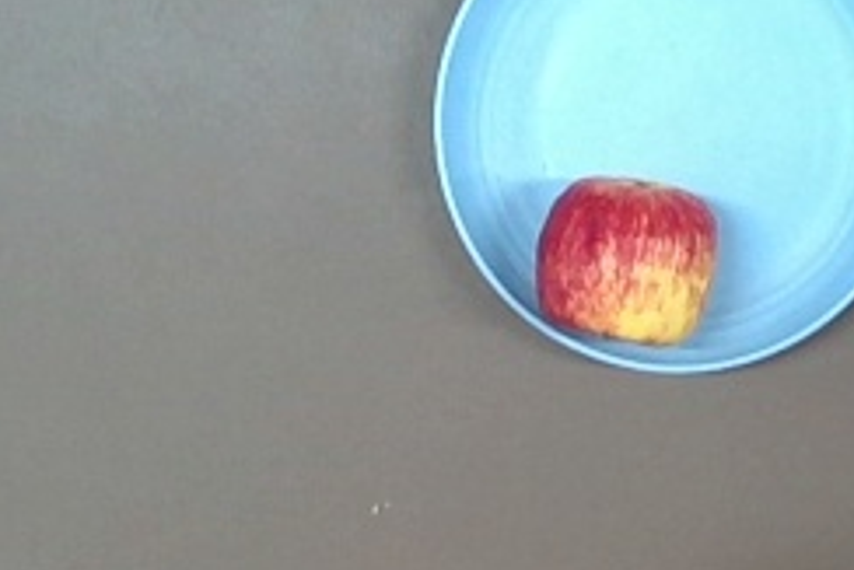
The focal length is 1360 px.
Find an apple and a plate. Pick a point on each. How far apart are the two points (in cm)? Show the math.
Apple: pixel (628, 246), depth ≈ 51.6 cm
Plate: pixel (691, 29), depth ≈ 55.4 cm
Gap across the image ≈ 9.9 cm
Depth gap = 55.4 − 51.6 = 3.8 cm
Distance = √(gap across the image² + depth gap²) = √(9.9² + 3.8²) = 10.6 cm
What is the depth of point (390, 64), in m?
0.569
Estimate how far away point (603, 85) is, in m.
0.561
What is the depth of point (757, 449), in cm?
60.3
